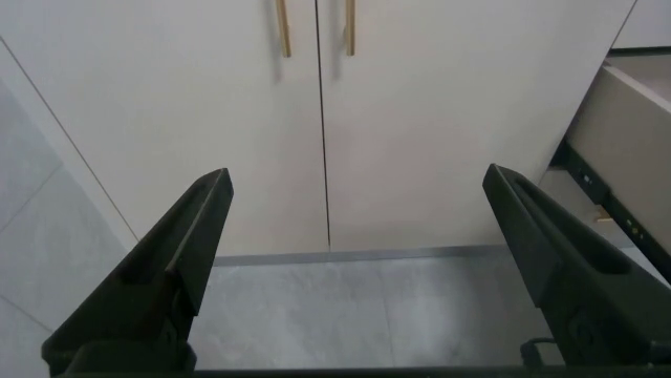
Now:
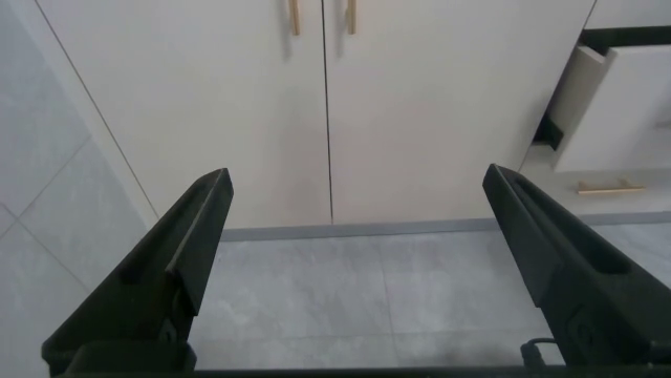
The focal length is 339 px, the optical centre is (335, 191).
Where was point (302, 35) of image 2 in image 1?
[294, 56]
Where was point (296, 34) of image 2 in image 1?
[287, 55]
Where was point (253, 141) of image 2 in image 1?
[242, 168]
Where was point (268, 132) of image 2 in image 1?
[259, 159]
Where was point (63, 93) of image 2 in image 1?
[26, 120]
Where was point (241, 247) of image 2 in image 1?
[233, 272]
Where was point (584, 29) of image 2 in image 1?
[612, 49]
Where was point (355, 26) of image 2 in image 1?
[355, 47]
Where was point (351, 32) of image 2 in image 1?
[350, 53]
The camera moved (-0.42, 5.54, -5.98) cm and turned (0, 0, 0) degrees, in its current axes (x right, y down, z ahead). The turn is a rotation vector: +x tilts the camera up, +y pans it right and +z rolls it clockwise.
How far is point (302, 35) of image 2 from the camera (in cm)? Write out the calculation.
In image 1: (294, 56)
Lens distortion: small
Without the rotation = (294, 56) rotated by (0, 0, 0) degrees = (294, 56)
Disparity in y = 56 − 35 = 21 px
Pixels from centre = 56 − 191 = -135 px
Depth = (focal length × move down − pixels from centre × move ahead) ÷ disparity = (339 × 5.54 − (-135) × (-5.98)) ÷ 21 = (1878.06 − 807.3) ÷ 21 = 1070.76 ÷ 21 = 51.0 cm
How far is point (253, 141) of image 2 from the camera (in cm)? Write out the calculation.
In image 1: (242, 168)
Lens distortion: small
Without the rotation = (242, 168) rotated by (0, 0, 0) degrees = (242, 168)
Disparity in y = 168 − 141 = 27 px
Pixels from centre = 168 − 191 = -23 px
Depth = (focal length × move down − pixels from centre × move ahead) ÷ disparity = (339 × 5.54 − (-23) × (-5.98)) ÷ 27 = (1878.06 − 137.54) ÷ 27 = 1740.52 ÷ 27 = 64.5 cm
